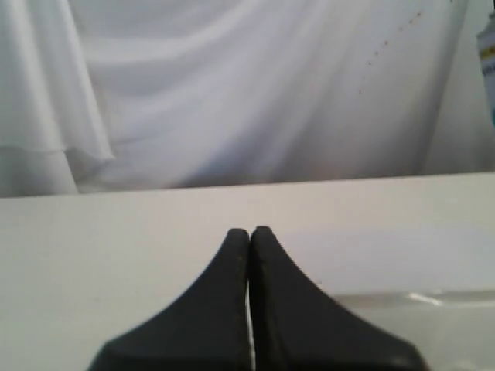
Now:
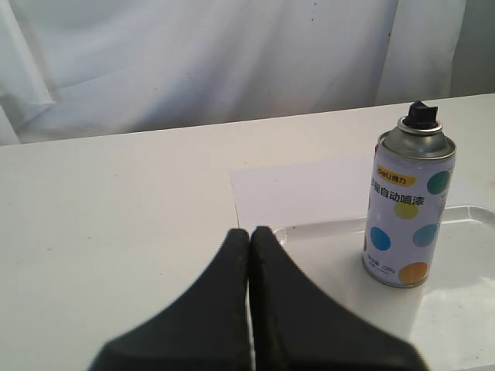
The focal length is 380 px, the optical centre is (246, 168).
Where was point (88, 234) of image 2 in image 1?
[134, 290]
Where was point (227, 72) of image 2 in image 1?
[273, 136]
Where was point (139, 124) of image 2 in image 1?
[187, 181]
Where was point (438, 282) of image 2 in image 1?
out of view
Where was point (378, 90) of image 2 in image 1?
[427, 160]
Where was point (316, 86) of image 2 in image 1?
[362, 152]
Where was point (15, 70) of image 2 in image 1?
[83, 127]
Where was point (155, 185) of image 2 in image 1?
[199, 244]
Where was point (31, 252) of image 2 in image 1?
[81, 303]
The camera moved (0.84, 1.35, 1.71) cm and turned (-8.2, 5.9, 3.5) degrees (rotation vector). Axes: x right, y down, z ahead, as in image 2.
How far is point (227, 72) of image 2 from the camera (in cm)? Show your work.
Match in image 1: (273, 136)
Lens distortion: small
With the camera's turn undone = (273, 136) rotated by (8.2, -5.9, -3.5) degrees = (230, 80)
Shift in y = 80 - 72 = 8 px, too small to triangulate
Estimated depth ≈ 85.5 cm
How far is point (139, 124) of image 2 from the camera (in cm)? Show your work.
Match in image 1: (187, 181)
Lens distortion: small
With the camera's turn undone = (187, 181) rotated by (8.2, -5.9, -3.5) degrees = (145, 131)
Shift in y = 131 - 124 = 7 px, too small to triangulate
Estimated depth ≈ 86.3 cm
